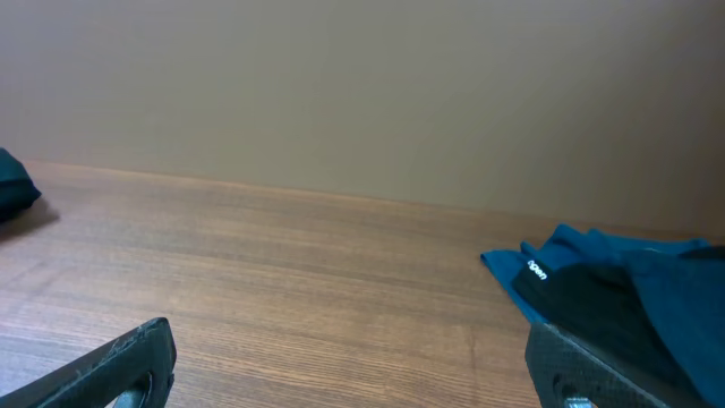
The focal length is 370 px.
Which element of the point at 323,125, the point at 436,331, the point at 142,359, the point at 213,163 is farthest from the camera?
the point at 213,163

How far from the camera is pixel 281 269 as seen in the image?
17.14 inches

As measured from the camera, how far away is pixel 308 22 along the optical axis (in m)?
0.523

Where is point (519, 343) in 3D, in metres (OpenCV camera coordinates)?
(0.154, 0.136, 0.352)

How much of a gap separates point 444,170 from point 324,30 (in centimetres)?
27.8

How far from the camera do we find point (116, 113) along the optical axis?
62.9cm

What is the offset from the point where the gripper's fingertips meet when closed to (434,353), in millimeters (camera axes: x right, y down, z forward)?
(69, 103, 241)

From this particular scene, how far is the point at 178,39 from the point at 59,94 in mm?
258

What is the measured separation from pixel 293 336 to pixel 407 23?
1.397 feet

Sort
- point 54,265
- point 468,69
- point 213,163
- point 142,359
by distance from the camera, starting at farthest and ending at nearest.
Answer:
point 213,163 > point 468,69 > point 54,265 > point 142,359

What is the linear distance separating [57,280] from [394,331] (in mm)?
363

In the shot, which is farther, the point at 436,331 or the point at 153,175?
the point at 153,175

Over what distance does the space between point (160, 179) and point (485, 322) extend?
1.886 ft

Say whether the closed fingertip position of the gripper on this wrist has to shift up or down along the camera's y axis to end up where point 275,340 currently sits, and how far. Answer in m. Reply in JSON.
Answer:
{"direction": "down", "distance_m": 0.092}

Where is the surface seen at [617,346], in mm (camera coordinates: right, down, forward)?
(237, 132, 333)

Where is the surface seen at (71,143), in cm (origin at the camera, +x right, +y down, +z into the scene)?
(-52.7, -10.9, 66.7)

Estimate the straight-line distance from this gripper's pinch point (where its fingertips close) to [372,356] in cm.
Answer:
25.4

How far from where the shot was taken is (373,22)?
512mm

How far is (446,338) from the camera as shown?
1.159ft

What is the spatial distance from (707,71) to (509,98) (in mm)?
248

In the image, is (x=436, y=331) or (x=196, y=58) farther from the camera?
(x=196, y=58)

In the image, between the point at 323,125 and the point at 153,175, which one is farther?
the point at 153,175

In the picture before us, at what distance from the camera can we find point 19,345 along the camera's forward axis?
313 mm

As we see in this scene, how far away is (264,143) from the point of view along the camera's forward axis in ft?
2.011

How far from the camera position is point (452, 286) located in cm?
42.8

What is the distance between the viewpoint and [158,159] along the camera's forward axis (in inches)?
25.80

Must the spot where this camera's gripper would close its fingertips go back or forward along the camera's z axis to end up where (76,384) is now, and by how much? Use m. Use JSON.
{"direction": "back", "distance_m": 0.033}
